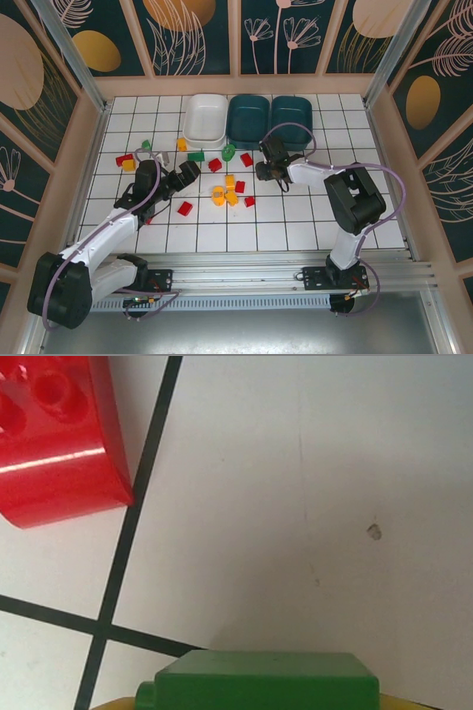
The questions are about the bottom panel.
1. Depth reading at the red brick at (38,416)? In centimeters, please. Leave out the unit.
11.0
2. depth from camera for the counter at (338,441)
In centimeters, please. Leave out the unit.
12.3
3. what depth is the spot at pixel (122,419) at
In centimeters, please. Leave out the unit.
12.8
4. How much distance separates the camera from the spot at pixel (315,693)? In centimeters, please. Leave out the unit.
8.0
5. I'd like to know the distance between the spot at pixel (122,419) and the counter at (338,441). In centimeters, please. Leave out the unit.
5.8
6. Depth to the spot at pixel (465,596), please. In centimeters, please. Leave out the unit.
11.6
